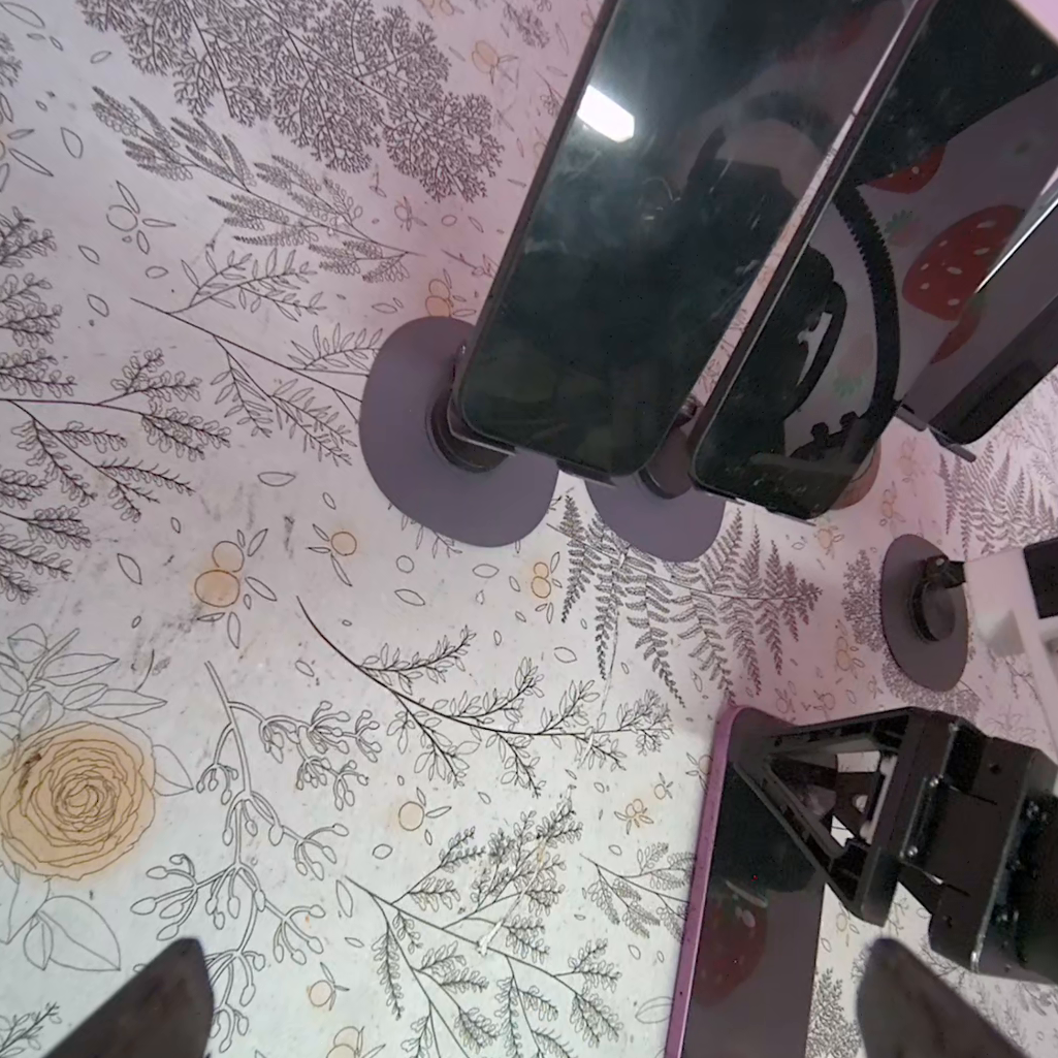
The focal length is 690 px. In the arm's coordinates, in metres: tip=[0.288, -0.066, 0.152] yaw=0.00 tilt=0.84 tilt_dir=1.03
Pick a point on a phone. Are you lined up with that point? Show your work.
Phone: pixel (749, 26)
Spot straight below the gripper: (300, 853)
Gap right in the picture ≈ 0.058 m
Gap up in the picture ≈ 0.180 m
Picture right, in the arm's axes = (cos(yaw), sin(yaw)) = (cos(0.00), sin(0.00)) = (1.000, 0.000)
Picture up, in the arm's axes = (-sin(yaw), cos(yaw)) = (0.000, 1.000)
Move = gap right * picture right + gap up * picture up = 0.058 * (1.000, 0.000) + 0.180 * (0.000, 1.000) = (0.058, 0.180) m
Target = tip + move = (0.288, -0.066) + (0.058, 0.180) = (0.346, 0.114) m
Length of the move = sqrt(0.058^2 + 0.180^2) = 0.189 m
Lined up (within 0.02 m)? 0.189 >= 0.02, so no
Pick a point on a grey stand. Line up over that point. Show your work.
Grey stand: pixel (922, 611)
Spot straight below the gripper: (300, 853)
Gap right in the picture ≈ 0.331 m
Gap up in the picture ≈ 0.097 m
Picture right, in the arm's axes = (cos(yaw), sin(yaw)) = (cos(0.00), sin(0.00)) = (1.000, 0.000)
Picture up, in the arm's axes = (-sin(yaw), cos(yaw)) = (0.000, 1.000)
Move = gap right * picture right + gap up * picture up = 0.331 * (1.000, 0.000) + 0.097 * (0.000, 1.000) = (0.331, 0.097) m
Target = tip + move = (0.288, -0.066) + (0.331, 0.097) = (0.619, 0.031) m
Length of the move = sqrt(0.331^2 + 0.097^2) = 0.345 m
Lined up already (within 0.02 m)? 0.345 >= 0.02, so no
